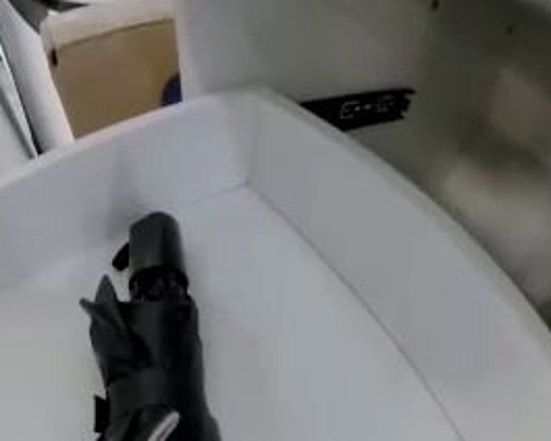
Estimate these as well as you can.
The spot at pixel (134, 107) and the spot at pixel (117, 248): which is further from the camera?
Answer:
the spot at pixel (134, 107)
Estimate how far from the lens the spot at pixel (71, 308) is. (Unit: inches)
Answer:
6.8 inches
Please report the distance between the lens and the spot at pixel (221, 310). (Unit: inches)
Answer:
7.6 inches
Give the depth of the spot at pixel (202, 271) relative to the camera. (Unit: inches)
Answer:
8.4 inches
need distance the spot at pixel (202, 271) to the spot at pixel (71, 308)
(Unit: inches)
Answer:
3.7 inches
